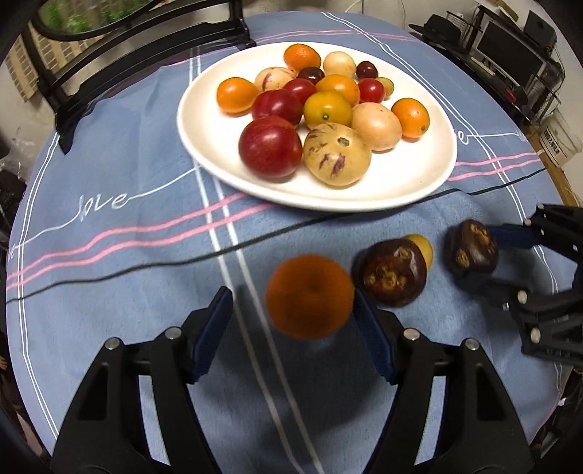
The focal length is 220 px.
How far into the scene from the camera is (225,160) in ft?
0.484

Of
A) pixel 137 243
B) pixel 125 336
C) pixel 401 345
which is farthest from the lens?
pixel 137 243

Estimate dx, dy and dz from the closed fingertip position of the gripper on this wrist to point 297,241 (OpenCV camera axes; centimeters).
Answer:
(0.4, -2.8, 1.2)

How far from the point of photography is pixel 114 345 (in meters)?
0.057

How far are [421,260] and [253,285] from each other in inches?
3.97

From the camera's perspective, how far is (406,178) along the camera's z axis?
153mm

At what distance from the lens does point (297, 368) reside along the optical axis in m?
0.115

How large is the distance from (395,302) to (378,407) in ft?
0.239

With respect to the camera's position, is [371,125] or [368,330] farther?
[371,125]

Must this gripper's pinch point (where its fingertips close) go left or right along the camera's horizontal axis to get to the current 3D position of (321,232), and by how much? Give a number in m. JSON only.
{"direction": "right", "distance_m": 0.020}

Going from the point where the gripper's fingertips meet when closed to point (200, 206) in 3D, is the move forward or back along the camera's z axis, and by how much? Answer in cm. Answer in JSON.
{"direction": "forward", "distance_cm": 2.2}

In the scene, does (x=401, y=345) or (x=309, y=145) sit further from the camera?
(x=309, y=145)

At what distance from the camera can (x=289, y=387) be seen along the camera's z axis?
0.110 meters

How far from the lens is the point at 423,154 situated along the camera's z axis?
166 mm

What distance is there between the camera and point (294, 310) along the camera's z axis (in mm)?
96

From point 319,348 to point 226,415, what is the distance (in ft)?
0.243

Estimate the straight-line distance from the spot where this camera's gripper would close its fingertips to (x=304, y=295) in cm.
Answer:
3.4

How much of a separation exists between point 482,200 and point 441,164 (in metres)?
0.074

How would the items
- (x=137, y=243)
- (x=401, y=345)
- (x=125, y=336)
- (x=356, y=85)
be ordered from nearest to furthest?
(x=401, y=345), (x=125, y=336), (x=137, y=243), (x=356, y=85)

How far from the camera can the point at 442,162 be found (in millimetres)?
141

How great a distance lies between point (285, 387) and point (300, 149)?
14.7 cm

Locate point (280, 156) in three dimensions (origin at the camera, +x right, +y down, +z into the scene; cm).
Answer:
(-0.6, -4.3, 12.5)

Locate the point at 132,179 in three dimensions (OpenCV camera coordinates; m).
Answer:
(-0.145, -0.047, 0.163)

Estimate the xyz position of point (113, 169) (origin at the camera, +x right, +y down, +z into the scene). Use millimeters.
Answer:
(-179, -62, 167)

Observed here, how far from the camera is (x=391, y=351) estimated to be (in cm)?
6.6

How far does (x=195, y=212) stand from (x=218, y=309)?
0.275 ft

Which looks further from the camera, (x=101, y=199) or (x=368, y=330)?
(x=101, y=199)
